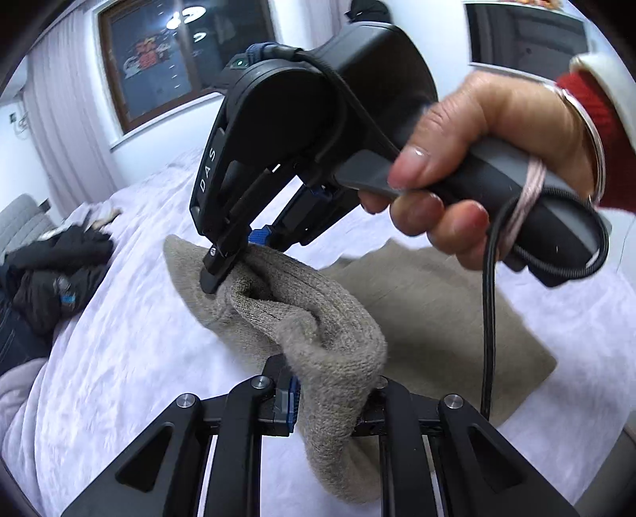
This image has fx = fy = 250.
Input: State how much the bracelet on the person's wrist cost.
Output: Can't tell from the photo.
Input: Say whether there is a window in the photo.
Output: Yes, there is a window with a brown frame.
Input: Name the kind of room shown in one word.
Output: Bedroom
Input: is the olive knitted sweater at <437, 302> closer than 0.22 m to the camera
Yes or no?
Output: no
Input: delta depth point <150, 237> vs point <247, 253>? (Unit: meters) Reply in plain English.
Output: From the viewpoint, point <150, 237> is farther than point <247, 253> by approximately 0.399 m.
